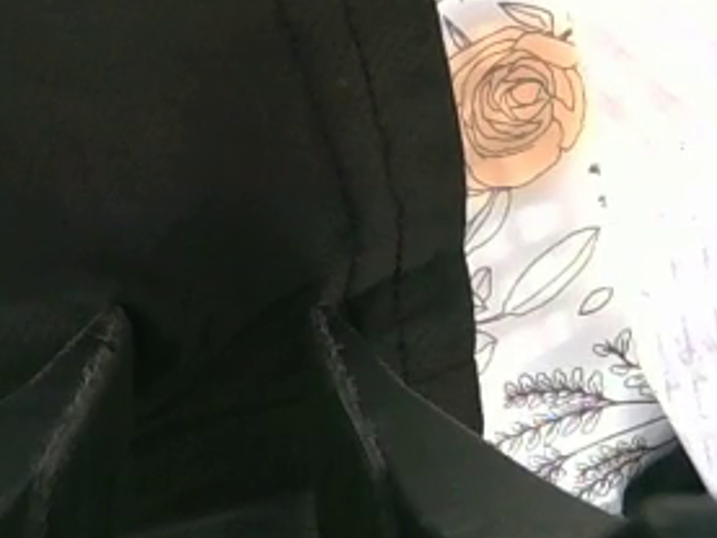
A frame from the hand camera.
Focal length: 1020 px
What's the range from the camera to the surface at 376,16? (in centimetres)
~14.0 centimetres

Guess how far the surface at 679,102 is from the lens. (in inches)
~6.6 inches

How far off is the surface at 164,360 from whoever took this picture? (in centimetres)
~15.2 centimetres

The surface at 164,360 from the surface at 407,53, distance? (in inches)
~2.3 inches

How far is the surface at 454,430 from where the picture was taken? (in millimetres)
~101 millimetres

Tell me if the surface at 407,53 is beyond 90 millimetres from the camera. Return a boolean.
true

